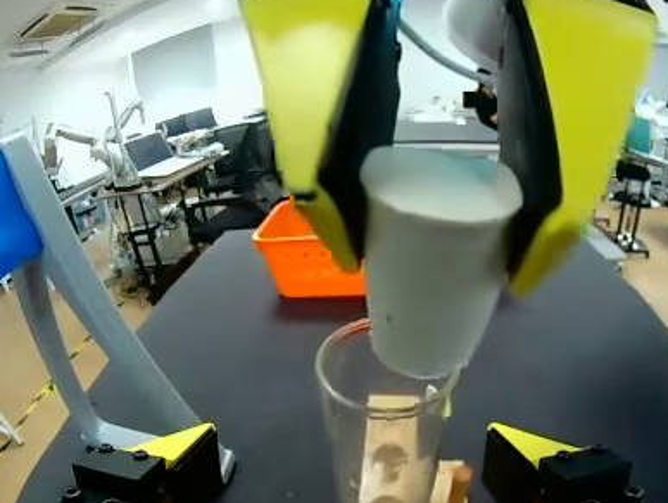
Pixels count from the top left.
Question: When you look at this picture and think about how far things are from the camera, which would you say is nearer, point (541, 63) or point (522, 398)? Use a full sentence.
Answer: Of point (522, 398) and point (541, 63), the one nearer the lens is point (541, 63).

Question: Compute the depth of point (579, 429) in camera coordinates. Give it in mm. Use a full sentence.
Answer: The camera is separated from point (579, 429) by 225 mm.

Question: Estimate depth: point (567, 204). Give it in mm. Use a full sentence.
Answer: The z-distance from the camera to point (567, 204) is 68 mm.

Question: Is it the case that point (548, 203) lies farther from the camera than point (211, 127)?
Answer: No

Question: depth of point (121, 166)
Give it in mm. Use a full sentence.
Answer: Point (121, 166) lies at roughly 2350 mm from the camera.

